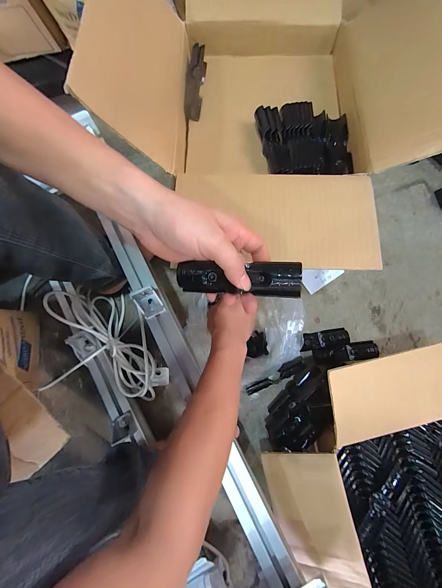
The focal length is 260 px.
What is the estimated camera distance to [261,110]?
0.421m

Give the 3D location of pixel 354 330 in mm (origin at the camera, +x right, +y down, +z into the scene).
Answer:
(296, 80, 560)

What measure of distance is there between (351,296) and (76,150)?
0.559 m

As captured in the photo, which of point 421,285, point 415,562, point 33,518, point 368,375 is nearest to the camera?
point 33,518

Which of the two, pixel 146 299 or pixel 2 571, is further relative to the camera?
pixel 146 299

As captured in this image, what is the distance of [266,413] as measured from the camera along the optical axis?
0.550 m

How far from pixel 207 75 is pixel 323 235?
16.95 inches

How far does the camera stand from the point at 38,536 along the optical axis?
197mm

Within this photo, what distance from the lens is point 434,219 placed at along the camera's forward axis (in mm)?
588

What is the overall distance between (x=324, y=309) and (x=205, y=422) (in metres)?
0.394

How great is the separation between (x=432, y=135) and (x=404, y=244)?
331mm

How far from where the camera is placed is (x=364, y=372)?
1.175 ft

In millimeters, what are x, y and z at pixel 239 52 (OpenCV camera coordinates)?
(38, -448, 475)

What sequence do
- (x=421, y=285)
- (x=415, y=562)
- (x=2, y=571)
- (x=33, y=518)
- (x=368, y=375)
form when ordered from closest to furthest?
(x=2, y=571) → (x=33, y=518) → (x=368, y=375) → (x=415, y=562) → (x=421, y=285)

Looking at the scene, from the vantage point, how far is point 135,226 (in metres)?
0.242

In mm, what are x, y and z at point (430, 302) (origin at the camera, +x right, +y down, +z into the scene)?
(475, 20, 560)

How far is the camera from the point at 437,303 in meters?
0.560

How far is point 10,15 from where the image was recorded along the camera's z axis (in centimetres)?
52.8

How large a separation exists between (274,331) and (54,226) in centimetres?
41.2

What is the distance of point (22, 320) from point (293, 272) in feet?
1.881

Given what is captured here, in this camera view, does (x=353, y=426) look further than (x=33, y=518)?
Yes

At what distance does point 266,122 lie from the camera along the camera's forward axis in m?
0.419

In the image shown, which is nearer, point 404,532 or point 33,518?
point 33,518
